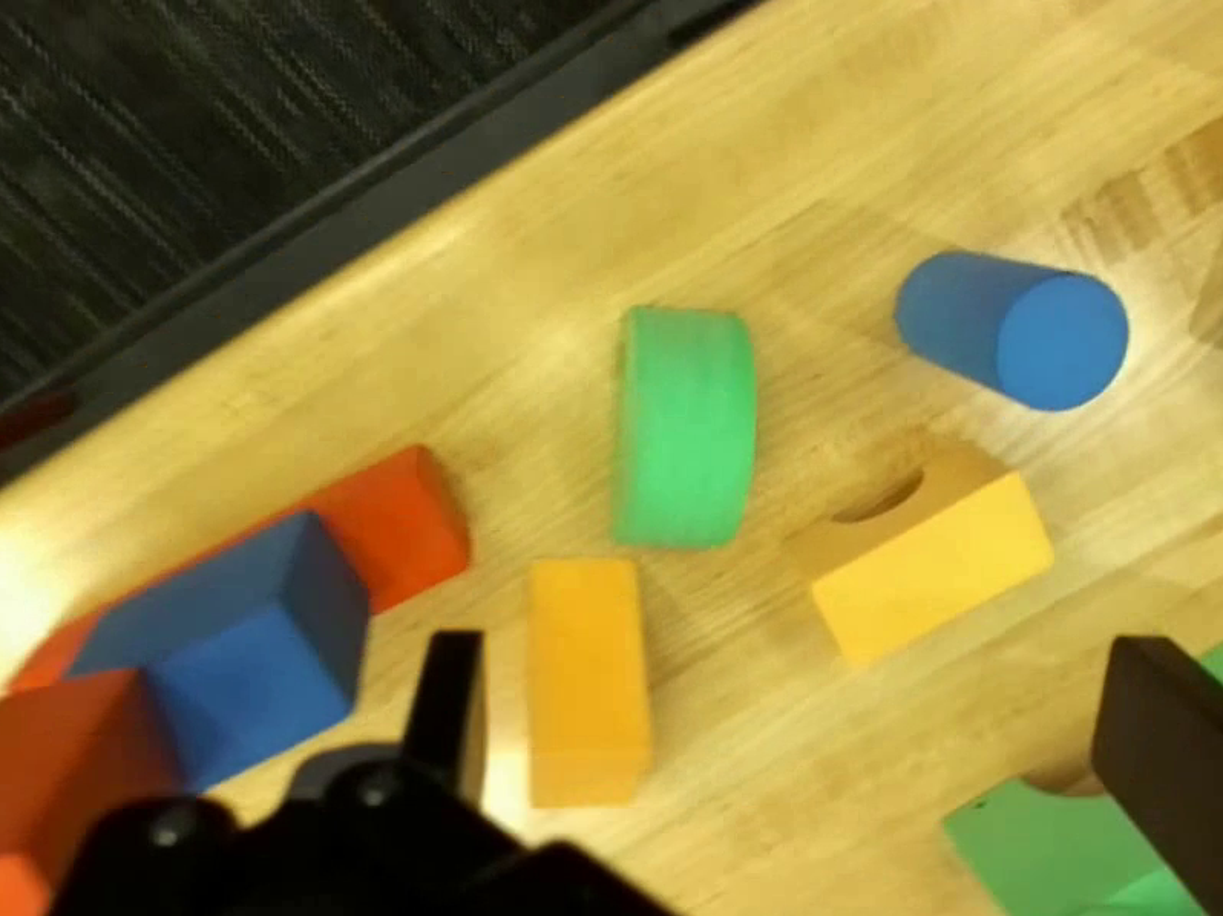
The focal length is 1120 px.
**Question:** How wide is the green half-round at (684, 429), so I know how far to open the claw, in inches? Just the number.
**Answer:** 1.7

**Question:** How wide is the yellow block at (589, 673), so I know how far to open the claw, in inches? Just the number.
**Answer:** 1.6

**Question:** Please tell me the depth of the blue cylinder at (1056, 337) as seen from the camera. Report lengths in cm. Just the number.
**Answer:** 30.1

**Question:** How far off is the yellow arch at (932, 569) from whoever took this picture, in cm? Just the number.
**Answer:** 36.7

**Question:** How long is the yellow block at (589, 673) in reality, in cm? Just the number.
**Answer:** 9.0

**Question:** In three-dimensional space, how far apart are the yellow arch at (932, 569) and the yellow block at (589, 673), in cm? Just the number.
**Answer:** 11.8

